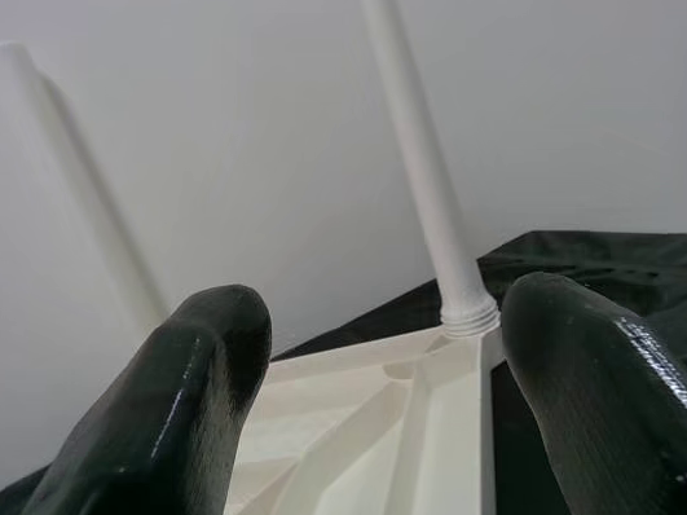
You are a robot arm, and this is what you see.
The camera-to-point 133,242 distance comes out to 55.3 cm.
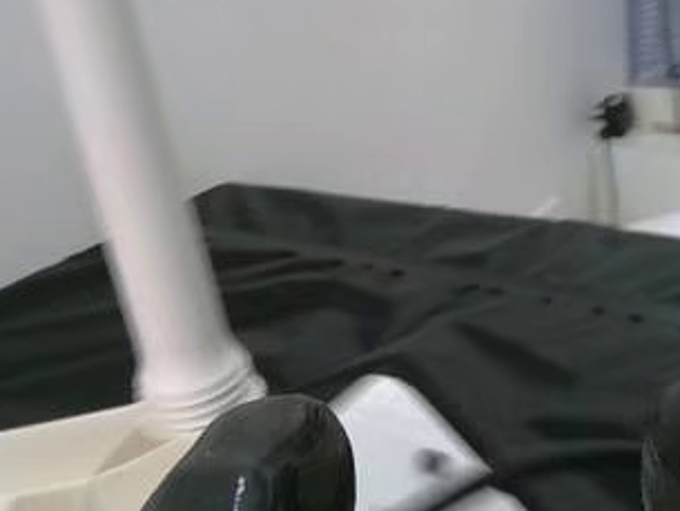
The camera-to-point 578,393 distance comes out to 42.1 cm.
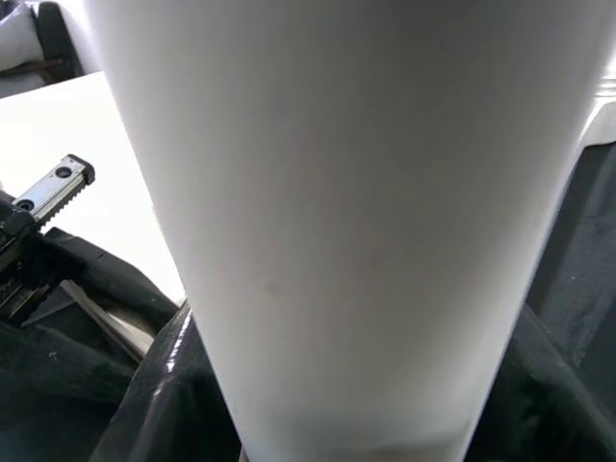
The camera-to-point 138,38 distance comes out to 4.0 cm.
